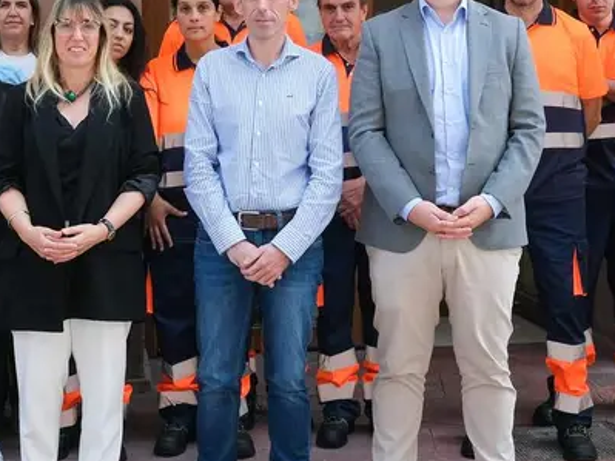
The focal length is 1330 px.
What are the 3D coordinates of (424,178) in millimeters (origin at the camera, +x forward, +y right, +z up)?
(4367, 380, 173)

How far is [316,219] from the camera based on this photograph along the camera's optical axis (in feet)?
14.1

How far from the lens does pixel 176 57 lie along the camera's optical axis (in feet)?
18.0

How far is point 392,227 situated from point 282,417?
73 cm

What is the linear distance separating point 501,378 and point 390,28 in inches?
48.1

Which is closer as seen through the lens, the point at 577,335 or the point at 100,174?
the point at 100,174

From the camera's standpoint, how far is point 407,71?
4362 mm

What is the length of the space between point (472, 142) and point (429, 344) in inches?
27.4

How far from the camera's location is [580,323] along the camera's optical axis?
5426 millimetres

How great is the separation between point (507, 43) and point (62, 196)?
1548 mm

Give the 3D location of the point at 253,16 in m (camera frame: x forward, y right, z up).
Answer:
(4.33, -0.18, 0.70)

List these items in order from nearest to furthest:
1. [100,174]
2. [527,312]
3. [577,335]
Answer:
[100,174], [577,335], [527,312]

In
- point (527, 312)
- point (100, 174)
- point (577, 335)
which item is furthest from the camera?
point (527, 312)

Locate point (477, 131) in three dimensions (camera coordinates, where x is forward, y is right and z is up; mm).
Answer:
(4311, 543, 319)

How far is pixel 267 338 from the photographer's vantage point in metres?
4.44

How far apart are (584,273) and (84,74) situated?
7.55 ft

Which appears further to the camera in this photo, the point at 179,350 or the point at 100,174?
the point at 179,350

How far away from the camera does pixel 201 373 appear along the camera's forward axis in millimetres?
4420

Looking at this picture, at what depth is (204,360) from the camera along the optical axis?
174 inches

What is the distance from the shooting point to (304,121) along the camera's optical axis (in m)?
4.38

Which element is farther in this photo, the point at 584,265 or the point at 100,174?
the point at 584,265

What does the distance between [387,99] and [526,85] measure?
1.51 ft

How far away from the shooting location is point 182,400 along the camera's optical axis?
18.2 ft
